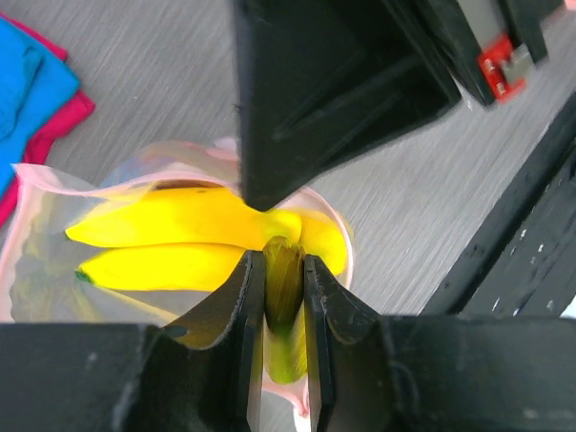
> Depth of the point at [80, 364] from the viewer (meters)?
Depth: 0.032 meters.
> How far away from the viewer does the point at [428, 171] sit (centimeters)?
Maybe 45.4 centimeters.
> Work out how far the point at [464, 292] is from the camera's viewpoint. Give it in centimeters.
It's about 47.3 centimeters away.
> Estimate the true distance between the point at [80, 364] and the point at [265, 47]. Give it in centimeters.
Looks like 8.2 centimeters.
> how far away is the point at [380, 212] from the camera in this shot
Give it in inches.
The depth is 17.9 inches.
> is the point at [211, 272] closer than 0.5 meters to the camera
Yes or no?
yes
